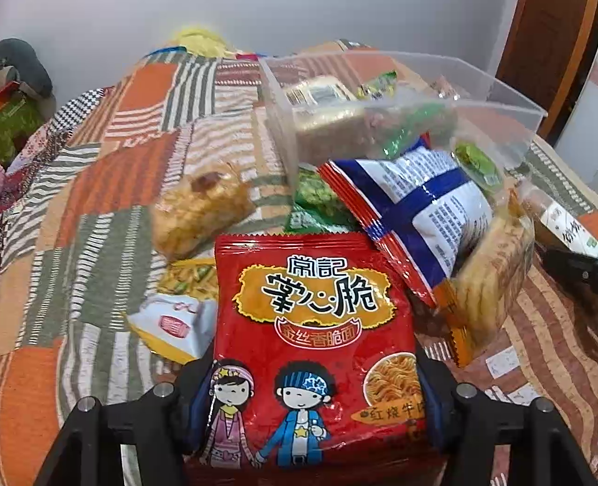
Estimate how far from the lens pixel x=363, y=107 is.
Approx. 16.2 centimeters

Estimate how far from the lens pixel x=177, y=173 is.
Approx. 26.7 centimeters

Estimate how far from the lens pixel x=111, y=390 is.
Approx. 12.5 centimeters

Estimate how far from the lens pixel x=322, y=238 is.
Approx. 13.2 centimeters

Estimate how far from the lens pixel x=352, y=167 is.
Approx. 15.0 centimeters

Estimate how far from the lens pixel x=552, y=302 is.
Approx. 12.8 centimeters

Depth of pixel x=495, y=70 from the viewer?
Approx. 154.0 centimeters

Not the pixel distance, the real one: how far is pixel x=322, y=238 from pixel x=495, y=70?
Approx. 247.3 centimeters

